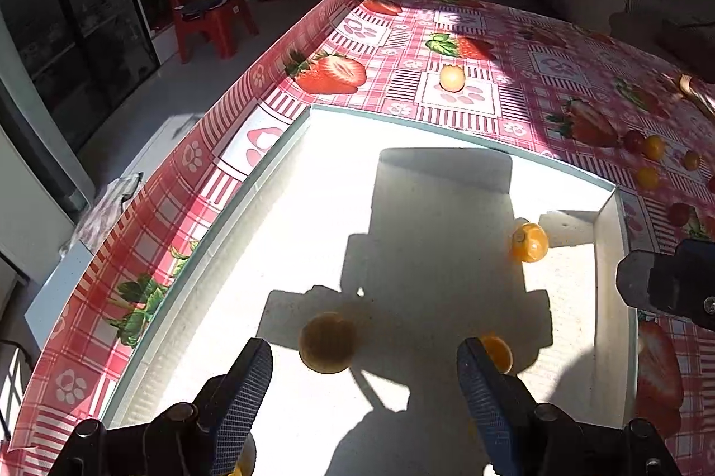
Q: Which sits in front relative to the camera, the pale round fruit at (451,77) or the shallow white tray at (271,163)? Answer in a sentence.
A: Between the pale round fruit at (451,77) and the shallow white tray at (271,163), the lens is nearest to the shallow white tray.
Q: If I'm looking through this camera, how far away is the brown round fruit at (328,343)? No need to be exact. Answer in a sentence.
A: The distance from the camera to the brown round fruit at (328,343) comes out to 14 cm.
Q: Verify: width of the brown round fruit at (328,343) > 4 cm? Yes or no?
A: No
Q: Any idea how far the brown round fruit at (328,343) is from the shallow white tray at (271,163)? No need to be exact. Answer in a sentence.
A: The estimated distance from the shallow white tray at (271,163) to the brown round fruit at (328,343) is 11 cm.
